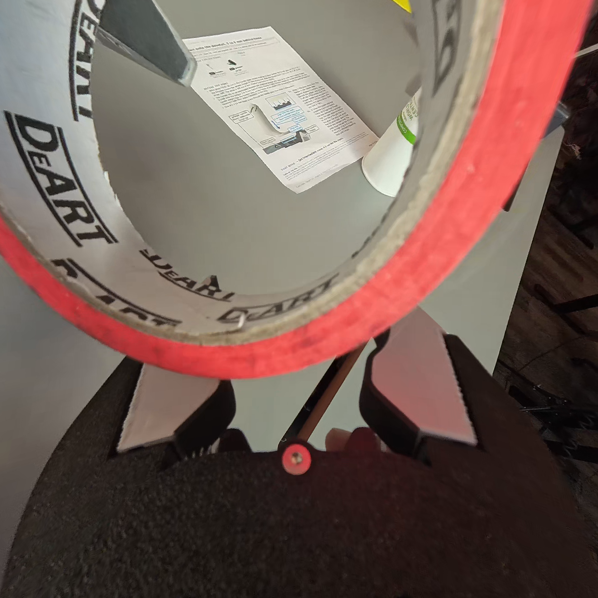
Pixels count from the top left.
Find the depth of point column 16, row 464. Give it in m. 0.166 meters.
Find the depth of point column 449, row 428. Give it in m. 0.062 meters.
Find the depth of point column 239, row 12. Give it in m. 0.412 meters.
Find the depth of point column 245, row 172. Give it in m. 0.305 meters.
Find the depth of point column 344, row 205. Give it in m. 0.338 meters.
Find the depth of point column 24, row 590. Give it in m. 0.039 meters.
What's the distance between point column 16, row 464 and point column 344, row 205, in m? 0.383 meters.
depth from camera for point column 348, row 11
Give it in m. 0.536 meters.
